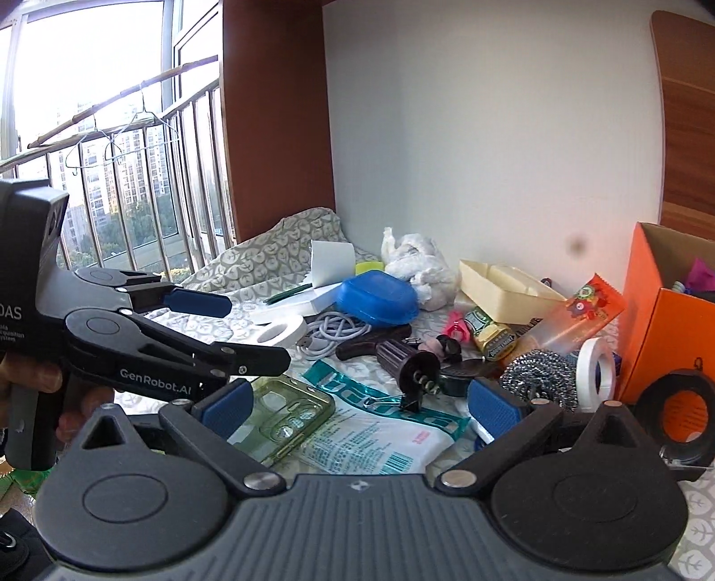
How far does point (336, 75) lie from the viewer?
0.40 meters

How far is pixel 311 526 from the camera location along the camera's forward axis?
0.04 m

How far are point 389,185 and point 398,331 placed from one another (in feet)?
0.78

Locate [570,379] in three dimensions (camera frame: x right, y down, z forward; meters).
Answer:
(0.120, 0.045, 0.155)

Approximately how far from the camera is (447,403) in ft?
0.65

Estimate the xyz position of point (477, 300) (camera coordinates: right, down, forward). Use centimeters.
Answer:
(9.8, 0.0, 26.0)

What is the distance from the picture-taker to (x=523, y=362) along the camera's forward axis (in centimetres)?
18.3

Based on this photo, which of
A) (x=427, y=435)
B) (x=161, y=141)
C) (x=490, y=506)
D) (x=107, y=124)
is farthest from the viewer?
(x=161, y=141)

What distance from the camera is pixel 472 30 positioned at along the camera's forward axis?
26.7 centimetres

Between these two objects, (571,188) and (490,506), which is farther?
(571,188)

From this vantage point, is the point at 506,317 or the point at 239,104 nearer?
the point at 506,317

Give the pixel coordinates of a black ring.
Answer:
(679, 416)

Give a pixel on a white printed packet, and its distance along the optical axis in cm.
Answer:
(376, 443), 17.1 cm

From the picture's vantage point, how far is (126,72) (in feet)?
2.25

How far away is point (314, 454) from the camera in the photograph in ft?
0.56

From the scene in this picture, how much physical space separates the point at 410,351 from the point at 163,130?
1.05m

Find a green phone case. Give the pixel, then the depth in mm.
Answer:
(291, 411), 198 mm

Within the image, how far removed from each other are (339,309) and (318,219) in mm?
208

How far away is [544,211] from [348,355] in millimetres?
264

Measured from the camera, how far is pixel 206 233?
0.83 metres
